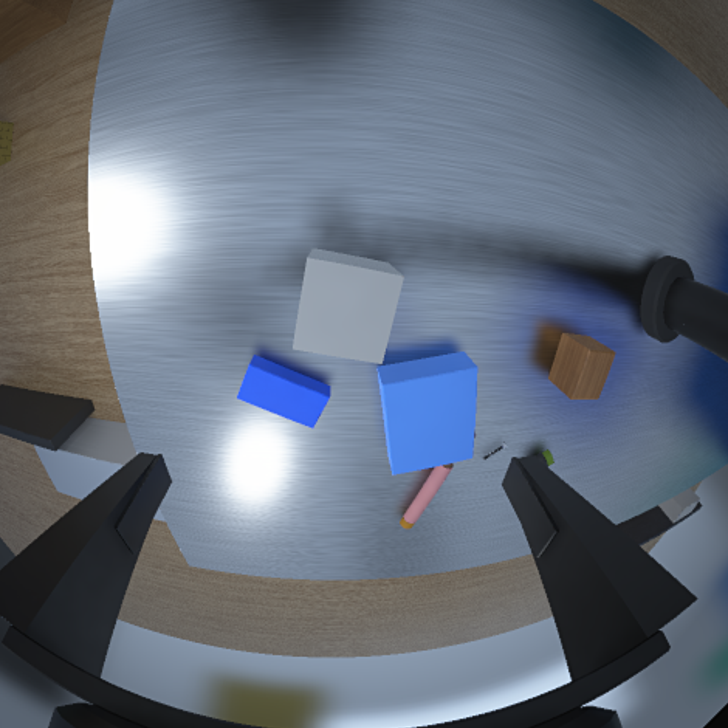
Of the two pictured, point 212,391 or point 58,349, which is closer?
point 212,391

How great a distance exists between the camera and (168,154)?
0.164 metres

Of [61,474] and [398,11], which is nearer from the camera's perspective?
[398,11]

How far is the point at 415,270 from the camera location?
0.713ft

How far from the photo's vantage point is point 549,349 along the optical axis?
0.838ft

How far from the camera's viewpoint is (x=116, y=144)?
0.499 ft

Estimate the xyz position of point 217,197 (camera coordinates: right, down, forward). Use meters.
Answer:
(-0.095, -0.108, 0.183)

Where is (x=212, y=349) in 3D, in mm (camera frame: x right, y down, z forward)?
(-112, -10, 228)

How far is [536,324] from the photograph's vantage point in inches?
9.61

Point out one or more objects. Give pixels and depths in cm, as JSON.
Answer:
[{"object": "cube", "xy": [347, 305], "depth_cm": 17.2}, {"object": "marker", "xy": [425, 494], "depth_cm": 29.5}, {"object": "box", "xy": [429, 411], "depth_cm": 23.3}, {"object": "block", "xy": [284, 392], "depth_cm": 22.9}]

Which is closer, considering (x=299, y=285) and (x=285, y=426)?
(x=299, y=285)

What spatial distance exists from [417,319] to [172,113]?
23.0cm

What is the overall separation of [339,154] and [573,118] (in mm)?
192

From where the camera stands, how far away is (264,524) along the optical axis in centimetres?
31.7

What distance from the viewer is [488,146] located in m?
0.183

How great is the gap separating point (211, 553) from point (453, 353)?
1.220 feet

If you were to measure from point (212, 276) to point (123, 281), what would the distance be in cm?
7.8

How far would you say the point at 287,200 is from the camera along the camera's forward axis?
0.189 metres
